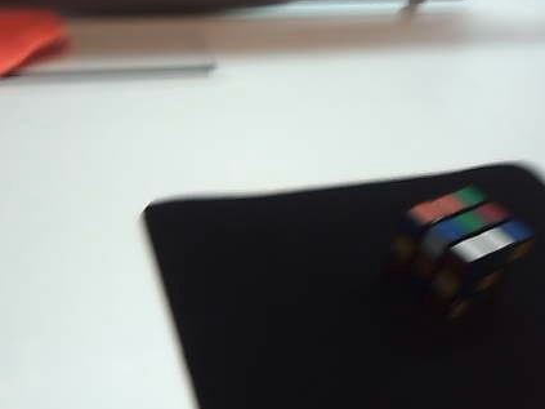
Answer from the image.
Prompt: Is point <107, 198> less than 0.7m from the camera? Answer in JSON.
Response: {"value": true}

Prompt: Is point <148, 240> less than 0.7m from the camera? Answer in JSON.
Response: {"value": true}

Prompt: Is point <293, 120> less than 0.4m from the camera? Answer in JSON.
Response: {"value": false}

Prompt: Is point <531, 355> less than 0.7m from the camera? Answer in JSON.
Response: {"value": true}

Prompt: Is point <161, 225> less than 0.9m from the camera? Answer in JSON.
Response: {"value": true}

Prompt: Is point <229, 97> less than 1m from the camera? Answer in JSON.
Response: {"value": true}

